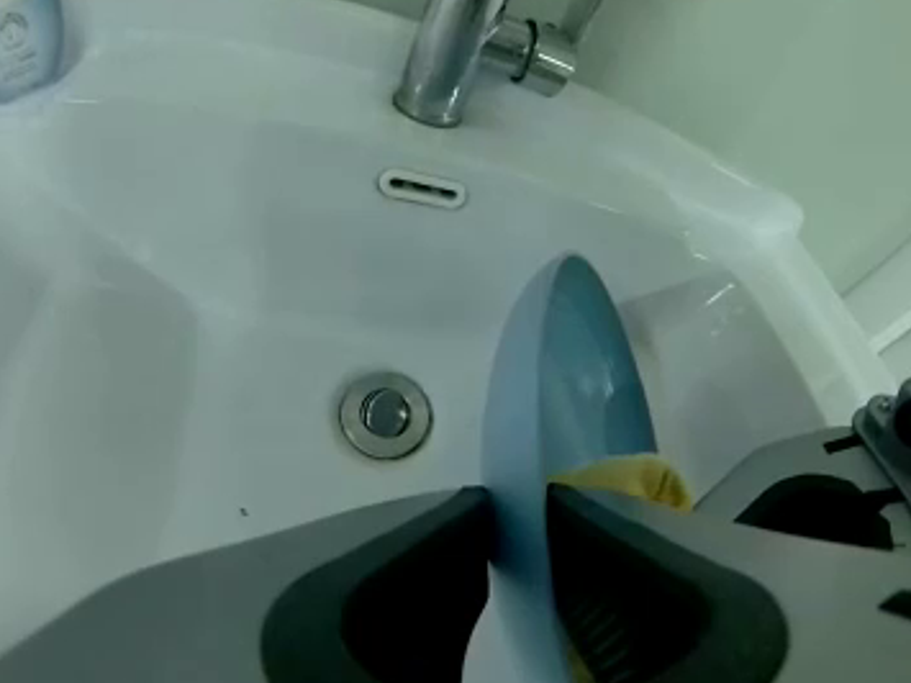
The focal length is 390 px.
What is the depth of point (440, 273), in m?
0.269
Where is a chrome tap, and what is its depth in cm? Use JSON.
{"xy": [468, 32], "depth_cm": 19.8}
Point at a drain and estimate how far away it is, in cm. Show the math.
Location: (383, 406)
Edges: (340, 415), (429, 415)
Span in the image = 429 - 340 = 89 px
Actual span ≈ 6.1 cm
Distance from the camera = focal length · actual span / span in the image = 390 · 6.1 / 89 = 26.7 cm
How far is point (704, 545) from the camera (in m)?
0.066
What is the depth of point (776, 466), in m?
0.134
